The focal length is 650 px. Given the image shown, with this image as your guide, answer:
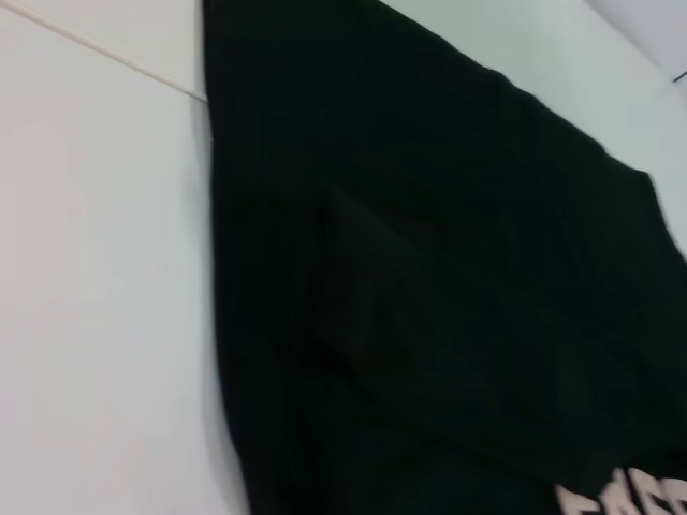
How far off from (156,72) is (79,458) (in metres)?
0.18

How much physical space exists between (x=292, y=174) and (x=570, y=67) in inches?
21.00

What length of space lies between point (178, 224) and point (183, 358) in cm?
5.9

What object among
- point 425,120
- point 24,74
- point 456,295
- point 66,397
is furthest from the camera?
point 425,120

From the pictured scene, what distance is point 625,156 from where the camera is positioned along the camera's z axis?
70.1 centimetres

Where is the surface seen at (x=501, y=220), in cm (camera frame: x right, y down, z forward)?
(11.1, -2.7, 43.7)

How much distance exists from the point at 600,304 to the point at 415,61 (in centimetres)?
21.9

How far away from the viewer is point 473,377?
32.5cm

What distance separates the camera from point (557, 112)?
0.64 metres

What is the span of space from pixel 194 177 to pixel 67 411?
120mm

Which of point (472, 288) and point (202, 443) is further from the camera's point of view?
point (472, 288)

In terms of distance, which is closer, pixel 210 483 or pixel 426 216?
pixel 210 483

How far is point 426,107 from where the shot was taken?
45.7 centimetres

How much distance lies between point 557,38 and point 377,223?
1.777 ft

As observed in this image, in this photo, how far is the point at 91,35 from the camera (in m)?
0.29

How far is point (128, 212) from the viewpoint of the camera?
25.4 cm

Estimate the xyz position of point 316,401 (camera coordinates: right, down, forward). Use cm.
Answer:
(-0.8, 5.5, 25.6)

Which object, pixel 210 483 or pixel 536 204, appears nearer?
pixel 210 483

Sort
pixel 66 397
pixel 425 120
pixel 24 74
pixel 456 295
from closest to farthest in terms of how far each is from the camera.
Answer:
1. pixel 66 397
2. pixel 24 74
3. pixel 456 295
4. pixel 425 120

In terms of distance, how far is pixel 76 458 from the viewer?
0.20 metres

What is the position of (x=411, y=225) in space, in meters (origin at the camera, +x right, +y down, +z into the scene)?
(0.043, -0.020, 0.367)

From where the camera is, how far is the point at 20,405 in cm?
19.5

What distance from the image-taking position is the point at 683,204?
747 mm
